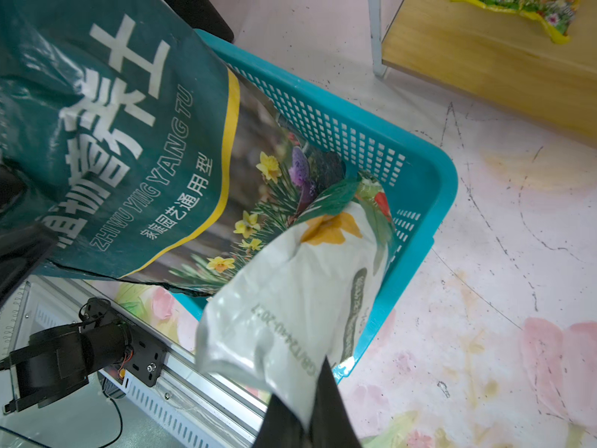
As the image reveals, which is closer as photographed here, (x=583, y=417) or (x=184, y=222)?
(x=184, y=222)

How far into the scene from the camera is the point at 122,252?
0.174 metres

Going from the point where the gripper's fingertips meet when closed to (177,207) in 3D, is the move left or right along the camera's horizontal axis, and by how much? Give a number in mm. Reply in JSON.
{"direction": "left", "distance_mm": 78}

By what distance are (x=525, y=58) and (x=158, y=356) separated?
61.7 centimetres

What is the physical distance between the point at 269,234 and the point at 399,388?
25.3cm

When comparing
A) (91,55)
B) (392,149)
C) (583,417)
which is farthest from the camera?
(583,417)

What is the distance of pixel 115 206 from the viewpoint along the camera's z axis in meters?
0.147

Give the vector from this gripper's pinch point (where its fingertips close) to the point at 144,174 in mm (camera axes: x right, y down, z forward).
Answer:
(-86, -74, 42)

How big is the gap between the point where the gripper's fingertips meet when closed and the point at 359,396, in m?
0.290

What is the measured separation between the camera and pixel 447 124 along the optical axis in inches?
11.72

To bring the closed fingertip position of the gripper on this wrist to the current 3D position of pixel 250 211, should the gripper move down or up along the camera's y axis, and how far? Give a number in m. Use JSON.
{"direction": "up", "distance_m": 0.058}

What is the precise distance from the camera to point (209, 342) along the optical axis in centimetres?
7.2

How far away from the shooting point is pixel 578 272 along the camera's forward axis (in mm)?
255

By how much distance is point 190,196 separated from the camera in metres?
0.157

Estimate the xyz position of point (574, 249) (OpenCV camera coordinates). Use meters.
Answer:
(0.287, 0.025, 0.256)

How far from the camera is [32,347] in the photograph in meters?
0.333

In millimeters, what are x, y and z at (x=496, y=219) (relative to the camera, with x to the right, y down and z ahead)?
(223, -5, 279)

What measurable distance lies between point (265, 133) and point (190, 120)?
0.192 feet

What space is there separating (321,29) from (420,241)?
1.041 ft

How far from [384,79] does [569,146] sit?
210 mm

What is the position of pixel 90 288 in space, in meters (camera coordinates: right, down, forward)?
(-0.413, 0.118, 0.504)

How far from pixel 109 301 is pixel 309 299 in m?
0.551

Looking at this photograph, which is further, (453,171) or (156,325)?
(156,325)

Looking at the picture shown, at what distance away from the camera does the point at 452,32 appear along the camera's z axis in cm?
26.7

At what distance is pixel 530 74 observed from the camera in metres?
0.243

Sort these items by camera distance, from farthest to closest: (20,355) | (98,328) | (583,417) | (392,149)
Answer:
(98,328) > (20,355) > (583,417) > (392,149)

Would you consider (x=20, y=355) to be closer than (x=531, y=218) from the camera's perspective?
No
